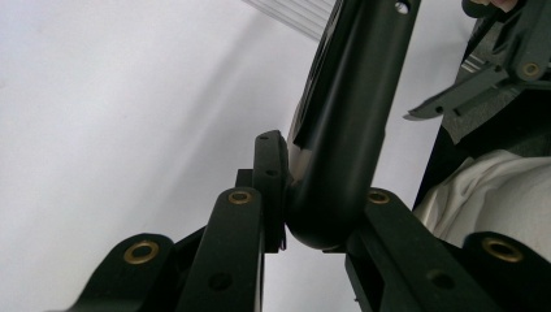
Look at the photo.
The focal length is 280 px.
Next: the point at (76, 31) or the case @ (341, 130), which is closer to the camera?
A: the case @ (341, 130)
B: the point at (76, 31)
A
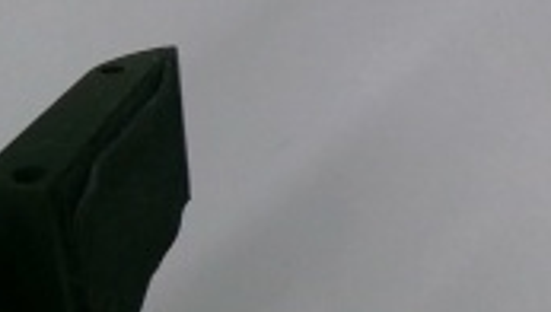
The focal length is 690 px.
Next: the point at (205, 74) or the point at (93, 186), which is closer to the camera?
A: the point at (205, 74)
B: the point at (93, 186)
B
